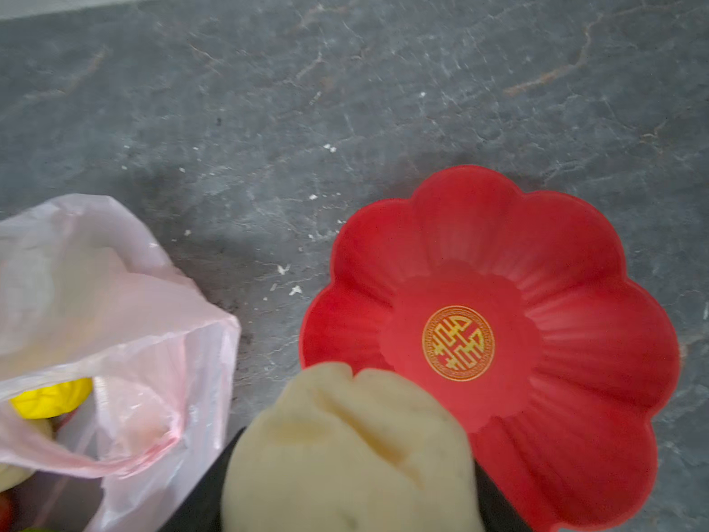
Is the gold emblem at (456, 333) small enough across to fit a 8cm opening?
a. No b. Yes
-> b
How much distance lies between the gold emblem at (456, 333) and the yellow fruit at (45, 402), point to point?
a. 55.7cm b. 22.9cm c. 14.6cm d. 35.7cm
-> d
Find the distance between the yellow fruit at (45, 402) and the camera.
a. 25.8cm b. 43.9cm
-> a
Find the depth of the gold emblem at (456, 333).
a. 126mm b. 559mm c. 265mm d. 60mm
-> c
